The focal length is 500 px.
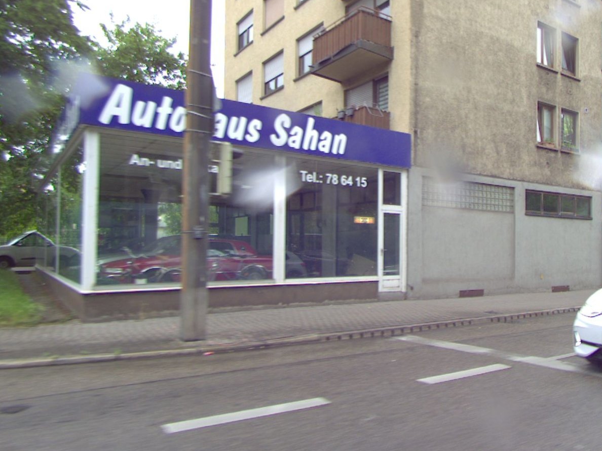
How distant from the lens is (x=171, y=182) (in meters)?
18.0

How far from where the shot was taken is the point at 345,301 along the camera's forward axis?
41.4ft

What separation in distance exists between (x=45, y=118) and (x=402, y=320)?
52.0ft

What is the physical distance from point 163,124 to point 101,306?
11.7 feet

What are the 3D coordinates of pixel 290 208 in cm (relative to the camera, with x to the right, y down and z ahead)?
(-36, -65, 1976)

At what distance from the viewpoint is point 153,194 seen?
20.4m

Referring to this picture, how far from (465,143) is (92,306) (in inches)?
434

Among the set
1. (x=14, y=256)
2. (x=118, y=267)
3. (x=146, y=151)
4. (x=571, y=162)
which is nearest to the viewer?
(x=118, y=267)

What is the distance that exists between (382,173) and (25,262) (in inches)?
665

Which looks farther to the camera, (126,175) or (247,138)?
(126,175)

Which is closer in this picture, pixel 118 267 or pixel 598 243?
pixel 118 267

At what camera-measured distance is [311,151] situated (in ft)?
39.7

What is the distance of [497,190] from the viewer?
52.0 ft

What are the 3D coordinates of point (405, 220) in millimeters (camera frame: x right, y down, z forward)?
(2924, -126, 13716)

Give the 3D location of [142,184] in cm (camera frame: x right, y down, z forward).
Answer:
(-565, -142, 1886)

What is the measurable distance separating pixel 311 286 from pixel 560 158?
1142cm

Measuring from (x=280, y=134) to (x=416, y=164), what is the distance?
439cm

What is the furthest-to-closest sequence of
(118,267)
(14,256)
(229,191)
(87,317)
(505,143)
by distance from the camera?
(14,256) > (505,143) > (118,267) > (87,317) > (229,191)

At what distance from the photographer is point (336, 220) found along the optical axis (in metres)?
17.0

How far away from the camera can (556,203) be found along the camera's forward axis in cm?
1736

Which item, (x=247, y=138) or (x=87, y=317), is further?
(x=247, y=138)

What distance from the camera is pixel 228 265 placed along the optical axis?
40.1ft

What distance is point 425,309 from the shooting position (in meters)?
11.6
